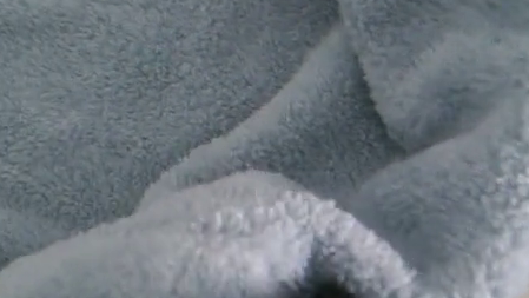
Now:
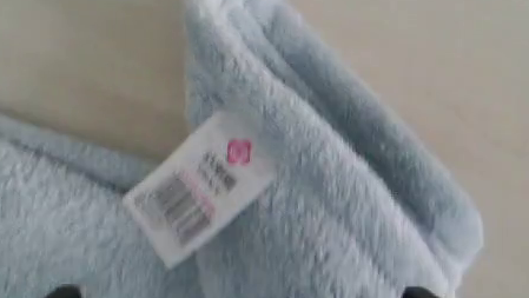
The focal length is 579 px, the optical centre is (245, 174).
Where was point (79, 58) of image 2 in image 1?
out of view
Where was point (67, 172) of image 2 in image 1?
out of view
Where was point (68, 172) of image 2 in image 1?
out of view
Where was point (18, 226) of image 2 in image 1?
out of view
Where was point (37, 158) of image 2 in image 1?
out of view
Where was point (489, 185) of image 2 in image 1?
out of view
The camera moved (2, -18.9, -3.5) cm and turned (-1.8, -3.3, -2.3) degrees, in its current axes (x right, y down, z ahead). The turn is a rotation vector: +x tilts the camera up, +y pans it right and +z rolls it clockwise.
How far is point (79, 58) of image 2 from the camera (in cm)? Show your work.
Same point in image 1: out of view, so can't triangulate
Estimated depth ≈ 23.3 cm
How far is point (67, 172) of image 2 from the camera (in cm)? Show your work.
Same point in image 1: out of view, so can't triangulate
Estimated depth ≈ 23.5 cm
